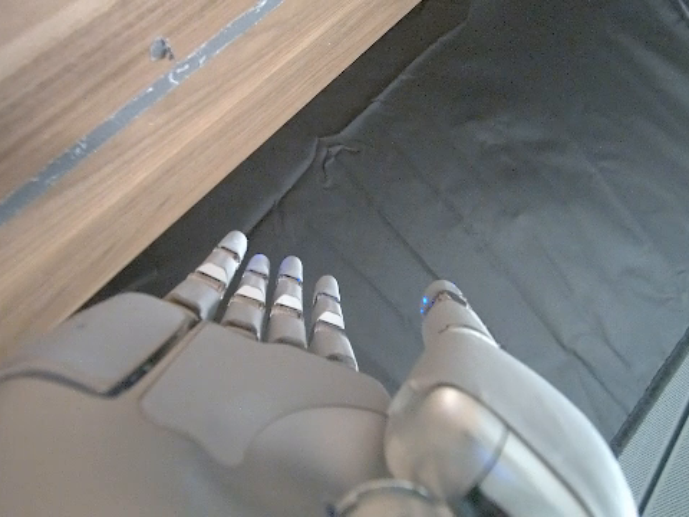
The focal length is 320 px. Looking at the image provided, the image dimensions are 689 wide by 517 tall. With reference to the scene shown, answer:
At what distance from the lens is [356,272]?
52.6cm

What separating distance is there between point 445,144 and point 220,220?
0.411 meters

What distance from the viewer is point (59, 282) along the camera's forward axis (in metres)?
0.313

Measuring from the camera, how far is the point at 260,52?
0.294m

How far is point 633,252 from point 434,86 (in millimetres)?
501

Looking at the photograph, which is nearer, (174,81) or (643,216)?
(174,81)

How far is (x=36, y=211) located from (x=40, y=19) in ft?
0.450

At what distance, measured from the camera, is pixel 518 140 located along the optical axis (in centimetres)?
63.8

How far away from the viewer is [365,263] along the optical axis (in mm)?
531

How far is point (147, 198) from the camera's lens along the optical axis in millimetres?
327

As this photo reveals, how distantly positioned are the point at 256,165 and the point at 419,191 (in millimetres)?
281

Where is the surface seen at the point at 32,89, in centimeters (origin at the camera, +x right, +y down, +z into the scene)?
(-15.6, -7.8, 14.8)

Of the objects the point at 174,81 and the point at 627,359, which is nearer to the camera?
the point at 174,81

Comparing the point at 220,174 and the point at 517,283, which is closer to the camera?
the point at 220,174

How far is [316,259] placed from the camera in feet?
1.667

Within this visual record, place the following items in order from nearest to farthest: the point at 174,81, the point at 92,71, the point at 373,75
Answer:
1. the point at 92,71
2. the point at 174,81
3. the point at 373,75

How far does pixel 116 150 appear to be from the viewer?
23.1 centimetres

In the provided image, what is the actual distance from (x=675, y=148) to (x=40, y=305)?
3.662 ft

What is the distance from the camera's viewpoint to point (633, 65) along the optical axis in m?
0.721

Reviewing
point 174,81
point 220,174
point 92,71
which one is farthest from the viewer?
point 220,174

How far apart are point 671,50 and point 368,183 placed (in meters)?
0.732

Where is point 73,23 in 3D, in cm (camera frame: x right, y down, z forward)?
(-12.7, -10.1, 14.2)

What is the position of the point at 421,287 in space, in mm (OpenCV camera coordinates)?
(128, 47, 556)
